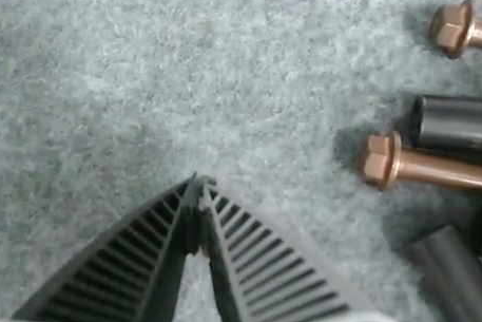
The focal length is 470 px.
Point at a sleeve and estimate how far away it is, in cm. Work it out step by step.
Pixel: (478, 125)
Opposite edges: (475, 149), (479, 100)
Apparent size = √((479 − 475)² + (149 − 100)²) = 49 px
Actual size ≈ 1.6 cm
Distance = focal length × actual size ÷ apparent size = 470 × 1.6 ÷ 49 = 15.3 cm
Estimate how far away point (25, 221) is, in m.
0.180
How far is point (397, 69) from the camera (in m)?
0.176
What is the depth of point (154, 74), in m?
0.190
